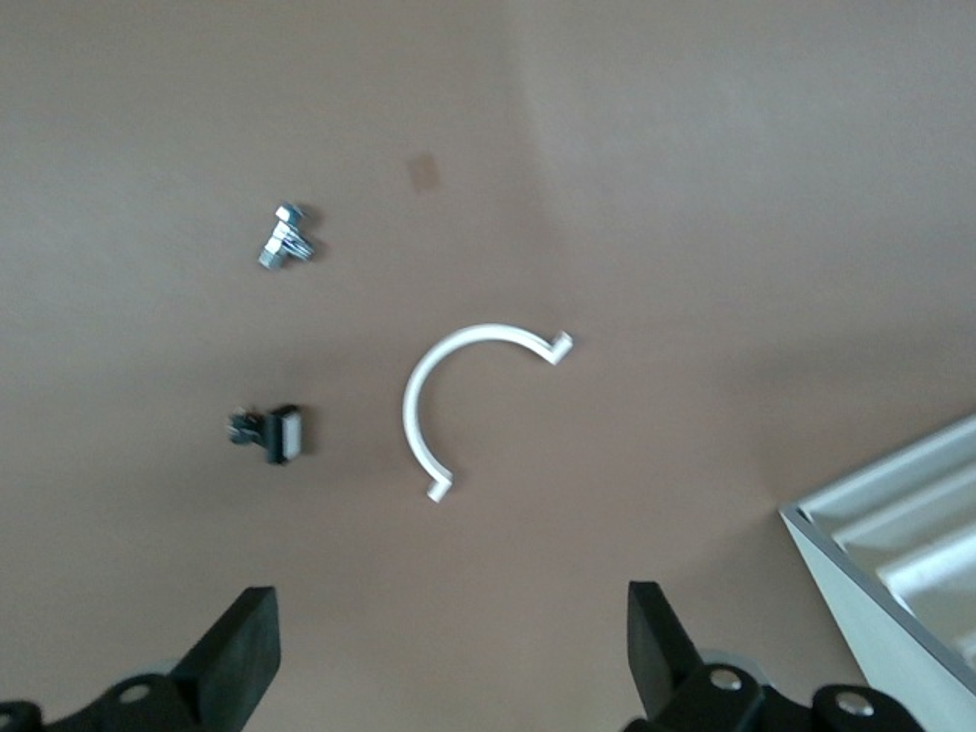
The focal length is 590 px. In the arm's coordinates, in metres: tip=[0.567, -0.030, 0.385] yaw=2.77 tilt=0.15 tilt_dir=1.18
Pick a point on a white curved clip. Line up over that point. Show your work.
White curved clip: at (490, 331)
Where the gripper would land: (481, 341)
Error right in the image ≈ 0.008 m
Error up in the image ≈ 0.008 m
Image right, in the arm's axes = (cos(yaw), sin(yaw)) = (cos(2.77), sin(2.77)) = (-0.932, 0.363)
Image up, in the arm's axes = (-sin(yaw), cos(yaw)) = (-0.363, -0.932)
Move = error right · image right + error up · image up = 0.008 · (-0.932, 0.363) + 0.008 · (-0.363, -0.932) = (-0.010, -0.005) m
Goal = tip + move = (0.567, -0.030) + (-0.010, -0.005) = (0.557, -0.035) m
Distance to move = √((-0.010)² + (-0.005)²) = 0.011 m
Lined up before moving (within 0.02 m)? 0.011 < 0.02, so yes
